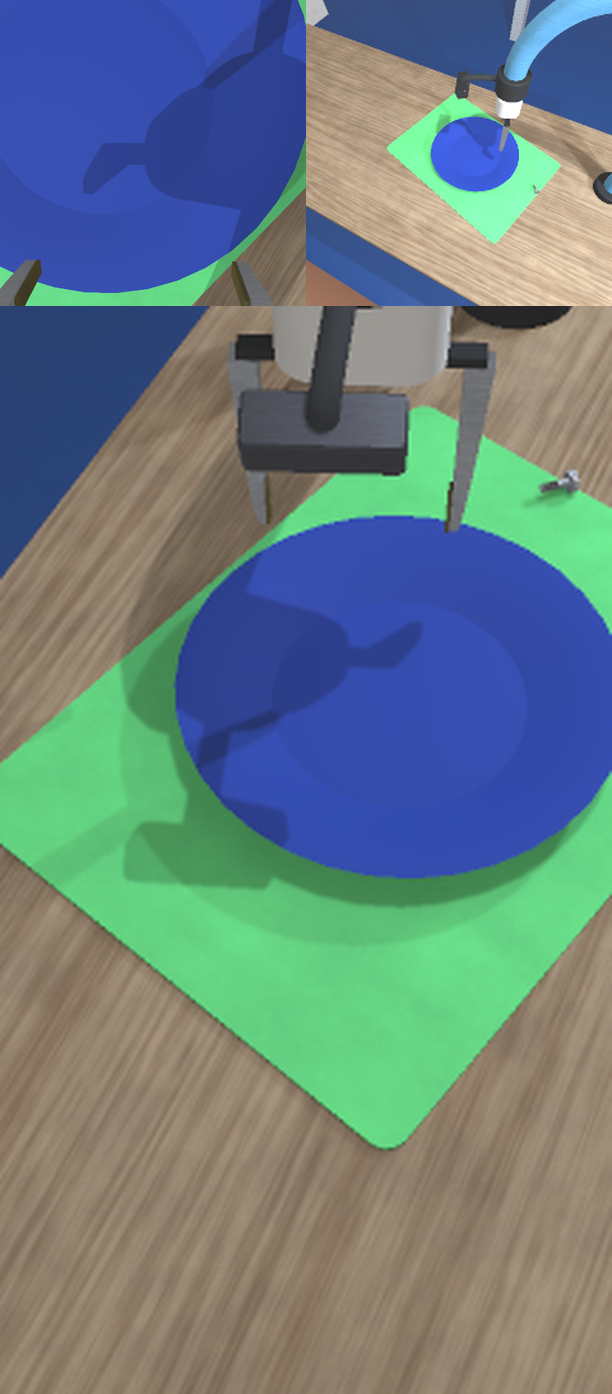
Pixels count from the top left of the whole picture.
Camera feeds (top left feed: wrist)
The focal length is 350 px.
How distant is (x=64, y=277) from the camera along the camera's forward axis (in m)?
0.243

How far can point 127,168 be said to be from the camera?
23.4cm

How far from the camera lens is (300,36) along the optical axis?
0.630 ft

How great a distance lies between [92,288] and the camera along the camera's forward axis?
24.3cm

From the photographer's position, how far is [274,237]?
0.254m

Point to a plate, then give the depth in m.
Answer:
(118, 111), 0.224 m

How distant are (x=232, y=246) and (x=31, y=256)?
0.140 metres

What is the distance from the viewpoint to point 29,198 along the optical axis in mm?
241

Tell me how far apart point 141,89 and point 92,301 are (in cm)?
17.2

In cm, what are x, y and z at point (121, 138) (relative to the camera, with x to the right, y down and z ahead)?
(-2.1, -0.9, 22.9)

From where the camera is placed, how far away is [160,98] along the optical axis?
22.1 cm

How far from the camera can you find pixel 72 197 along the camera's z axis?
0.242 meters

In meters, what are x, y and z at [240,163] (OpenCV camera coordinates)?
(0.056, 0.007, 0.223)
